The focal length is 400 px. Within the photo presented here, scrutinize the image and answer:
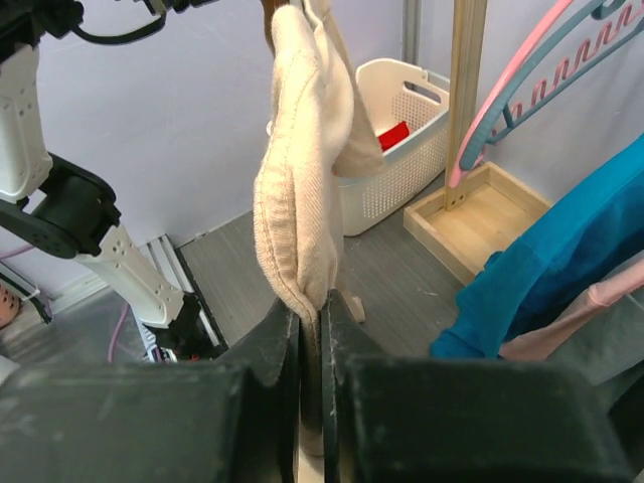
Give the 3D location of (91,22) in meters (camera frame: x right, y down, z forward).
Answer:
(-0.361, -0.358, 0.625)

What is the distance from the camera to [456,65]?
1.935 ft

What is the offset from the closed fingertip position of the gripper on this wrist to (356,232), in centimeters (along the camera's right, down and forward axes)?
(8.8, -4.6, 69.8)

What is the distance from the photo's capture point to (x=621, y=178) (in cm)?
29.1

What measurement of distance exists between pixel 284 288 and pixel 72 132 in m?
0.765

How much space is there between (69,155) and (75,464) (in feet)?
2.769

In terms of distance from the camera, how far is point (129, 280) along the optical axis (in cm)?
53.2

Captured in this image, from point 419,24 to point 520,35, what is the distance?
0.884ft

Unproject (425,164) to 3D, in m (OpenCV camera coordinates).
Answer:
(0.232, -0.174, 0.844)

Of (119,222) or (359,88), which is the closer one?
(119,222)

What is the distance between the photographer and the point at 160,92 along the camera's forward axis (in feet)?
2.414

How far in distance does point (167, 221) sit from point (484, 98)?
2.532 feet

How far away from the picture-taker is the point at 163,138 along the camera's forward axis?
0.796 m

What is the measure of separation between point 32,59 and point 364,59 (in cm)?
77.5

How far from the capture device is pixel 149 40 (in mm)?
674

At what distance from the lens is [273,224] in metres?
0.107

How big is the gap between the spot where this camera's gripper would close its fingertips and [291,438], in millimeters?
68

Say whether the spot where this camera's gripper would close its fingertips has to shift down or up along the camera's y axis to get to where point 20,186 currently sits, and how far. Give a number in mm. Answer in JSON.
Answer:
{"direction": "up", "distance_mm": 78}

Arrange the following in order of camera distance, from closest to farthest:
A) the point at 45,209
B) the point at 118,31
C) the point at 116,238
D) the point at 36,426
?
the point at 36,426 → the point at 45,209 → the point at 116,238 → the point at 118,31

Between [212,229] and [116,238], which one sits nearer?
[116,238]

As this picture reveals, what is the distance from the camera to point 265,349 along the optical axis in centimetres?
8.5

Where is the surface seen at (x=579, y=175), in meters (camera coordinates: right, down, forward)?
(0.508, -0.136, 0.757)

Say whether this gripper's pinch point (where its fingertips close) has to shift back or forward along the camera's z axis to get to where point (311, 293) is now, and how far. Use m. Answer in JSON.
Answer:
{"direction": "back", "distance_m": 0.039}

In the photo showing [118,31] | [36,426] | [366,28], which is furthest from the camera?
[366,28]

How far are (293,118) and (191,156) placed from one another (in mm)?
797

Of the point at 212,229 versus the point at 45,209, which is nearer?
the point at 45,209

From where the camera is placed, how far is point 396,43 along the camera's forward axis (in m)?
0.954
